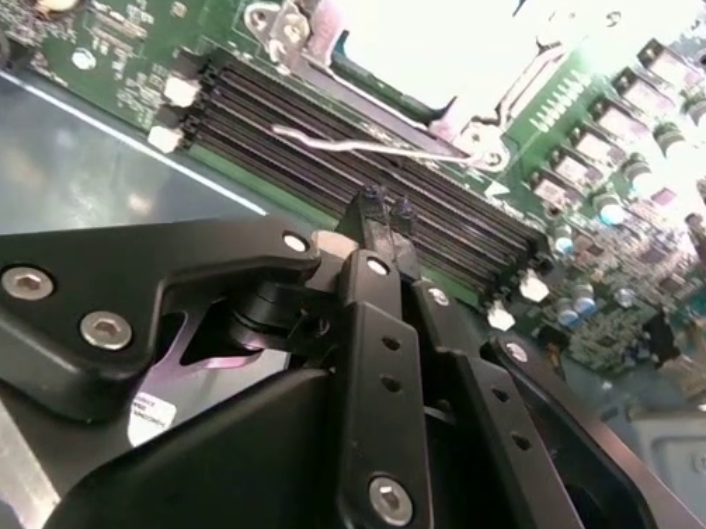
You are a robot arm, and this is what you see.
> Can you tell how far the cpu cover near (306, 18) is from the camera?
A: 17.4 cm B: 10.5 cm C: 6.4 cm D: 28.8 cm
A: 17.4 cm
> What's the z-distance of point (256, 101) from the camera?
A: 19.8 cm B: 13.1 cm
A: 19.8 cm
> Is point (406, 194) nearer the camera than point (390, 89) is?
A: No B: Yes
A: No
> Is point (208, 166) nearer to the camera than point (329, 324), or the other way round?
A: point (208, 166) B: point (329, 324)
B: point (329, 324)
> Is the camera more than 6.8 cm away from point (454, 444)?
A: Yes B: No
A: Yes
> Tell me the distance between the cpu cover near (306, 18) and point (390, 89).
A: 7.2 cm B: 3.5 cm C: 14.8 cm
B: 3.5 cm
> In three-dimensional space, how far apart are point (208, 166) and point (329, 324)?
A: 13.1 cm B: 21.0 cm
A: 13.1 cm
> What's the distance to point (639, 393) from the camera position?
A: 24.3 cm B: 122.7 cm C: 71.6 cm D: 41.7 cm
A: 24.3 cm
